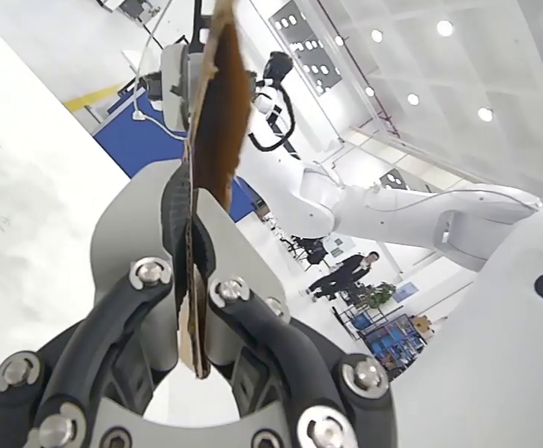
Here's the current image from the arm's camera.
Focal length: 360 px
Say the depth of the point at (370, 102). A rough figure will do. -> around 980 cm
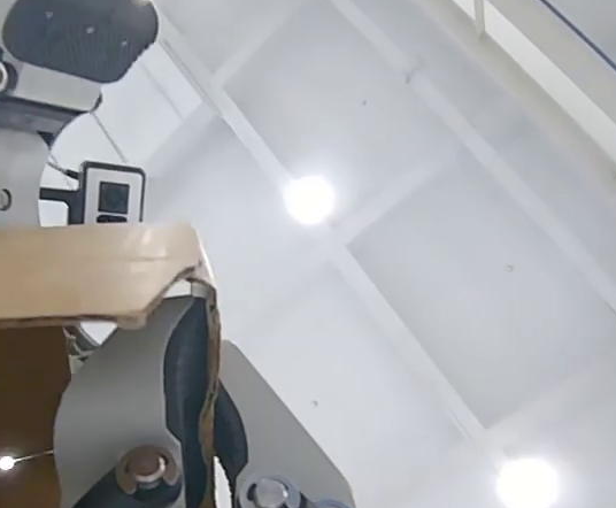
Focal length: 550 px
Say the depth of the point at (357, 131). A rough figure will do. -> around 813 cm
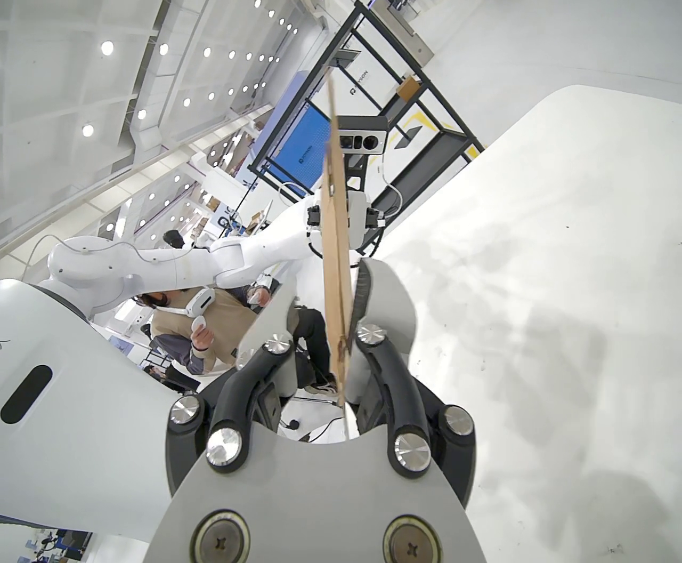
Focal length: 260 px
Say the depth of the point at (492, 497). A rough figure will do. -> around 22 cm
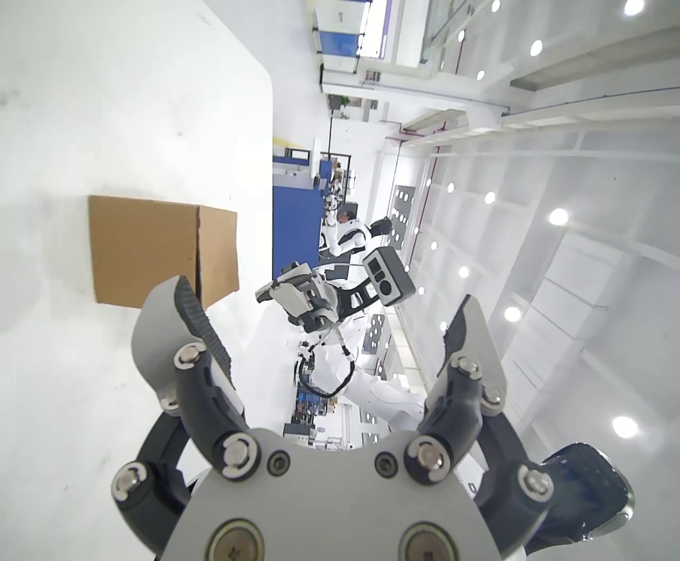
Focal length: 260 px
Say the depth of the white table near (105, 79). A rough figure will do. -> around 17 cm
